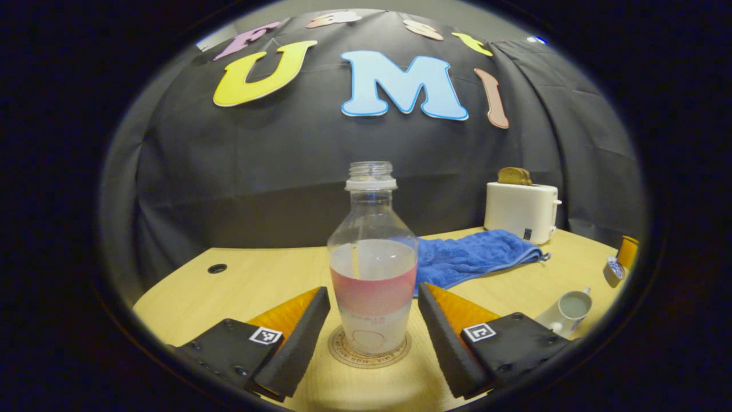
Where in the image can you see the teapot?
(566, 311)

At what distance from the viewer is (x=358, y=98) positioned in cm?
39.2

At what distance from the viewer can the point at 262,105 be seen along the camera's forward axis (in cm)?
35.1

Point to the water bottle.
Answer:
(373,269)

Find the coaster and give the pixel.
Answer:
(370, 361)

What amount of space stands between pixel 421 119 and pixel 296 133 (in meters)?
0.333

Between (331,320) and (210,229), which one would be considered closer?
(331,320)

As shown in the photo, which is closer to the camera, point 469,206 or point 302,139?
point 302,139

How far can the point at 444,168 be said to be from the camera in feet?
1.548

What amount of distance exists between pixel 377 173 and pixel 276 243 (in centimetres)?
44.9

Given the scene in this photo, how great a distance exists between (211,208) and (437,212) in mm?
654

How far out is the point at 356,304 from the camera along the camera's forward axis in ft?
0.342

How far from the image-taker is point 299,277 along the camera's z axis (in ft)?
1.069

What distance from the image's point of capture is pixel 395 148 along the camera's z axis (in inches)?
17.28

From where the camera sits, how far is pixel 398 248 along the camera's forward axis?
101 millimetres

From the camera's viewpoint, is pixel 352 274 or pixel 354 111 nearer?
pixel 352 274

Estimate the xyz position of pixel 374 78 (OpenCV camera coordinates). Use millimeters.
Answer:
(25, -415, 385)

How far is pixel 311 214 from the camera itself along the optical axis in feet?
1.459

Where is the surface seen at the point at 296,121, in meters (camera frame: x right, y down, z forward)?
(-0.172, -0.246, 0.382)

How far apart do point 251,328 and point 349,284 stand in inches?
2.63
